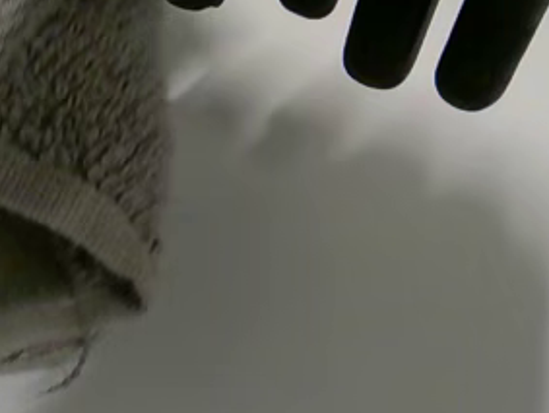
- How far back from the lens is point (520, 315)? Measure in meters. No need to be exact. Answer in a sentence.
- The depth is 0.20 m.
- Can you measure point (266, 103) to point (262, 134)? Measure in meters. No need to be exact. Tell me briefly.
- Best guess: 0.02 m.
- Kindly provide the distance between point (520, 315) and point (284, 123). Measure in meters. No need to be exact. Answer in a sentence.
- They're about 0.10 m apart.
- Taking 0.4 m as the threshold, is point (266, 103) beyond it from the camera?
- nope
